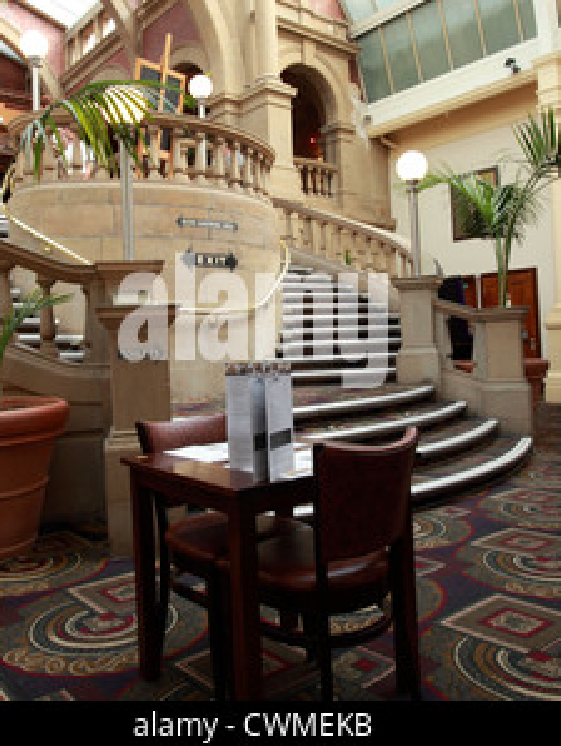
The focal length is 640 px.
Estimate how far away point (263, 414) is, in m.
1.961
